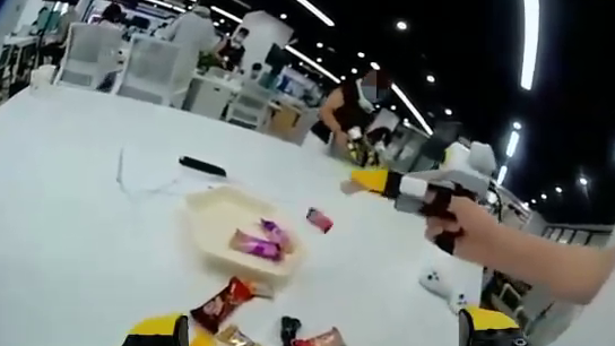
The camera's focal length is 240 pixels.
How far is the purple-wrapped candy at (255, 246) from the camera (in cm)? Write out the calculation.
Real size ~ 8.0 cm
Edge pixels: (232, 238), (280, 255)
Size in the image = sqrt((280 - 232)**2 + (255 - 238)**2) = 51 px
Distance from the camera = focal length * real size / size in the image = 240 * 8.0 / 51 = 37.6 cm
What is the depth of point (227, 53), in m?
3.114
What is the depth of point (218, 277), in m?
0.285
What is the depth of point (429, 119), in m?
5.066
